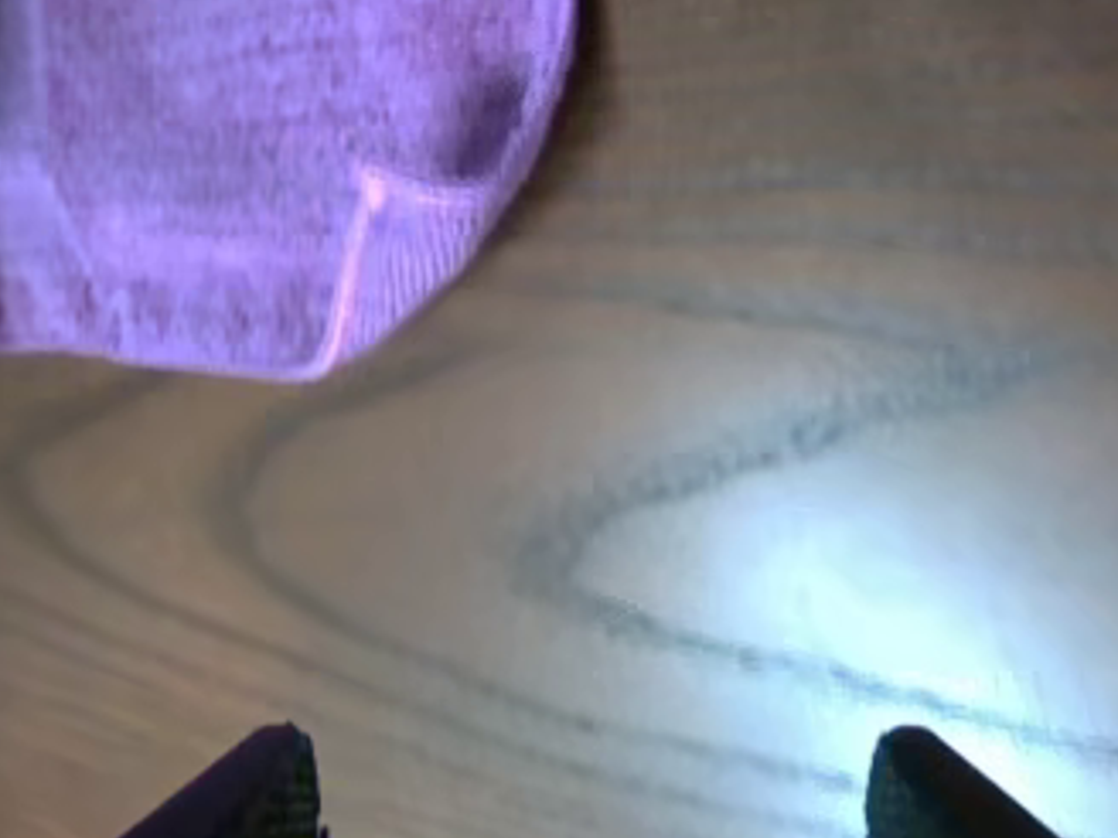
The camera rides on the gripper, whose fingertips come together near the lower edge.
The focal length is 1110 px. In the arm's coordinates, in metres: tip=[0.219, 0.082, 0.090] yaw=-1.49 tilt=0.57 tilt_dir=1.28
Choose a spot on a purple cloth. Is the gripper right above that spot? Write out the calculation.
Purple cloth: pixel (189, 15)
Spot straight below the gripper: (908, 497)
Error right in the picture ≈ -0.161 m
Error up in the picture ≈ 0.083 m
Picture right, in the arm's axes = (cos(yaw), sin(yaw)) = (cos(-1.49), sin(-1.49)) = (0.081, -0.997)
Picture up, in the arm's axes = (-sin(yaw), cos(yaw)) = (0.997, 0.081)
Move = error right × picture right + error up × picture up = -0.161 × (0.081, -0.997) + 0.083 × (0.997, 0.081) = (0.070, 0.167) m
Target = tip + move = (0.219, 0.082) + (0.070, 0.167) = (0.289, 0.249) m
Distance to move = √(0.070² + 0.167²) = 0.181 m
Lined up (within 0.02 m)? 0.181 ≥ 0.02, so no
